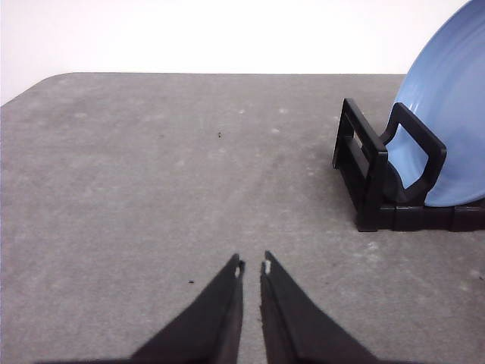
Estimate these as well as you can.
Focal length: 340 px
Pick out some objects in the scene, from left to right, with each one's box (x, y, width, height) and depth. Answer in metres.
- black dish rack: [333, 99, 152, 132]; 0.291 m
- blue plate: [386, 0, 99, 206]; 0.362 m

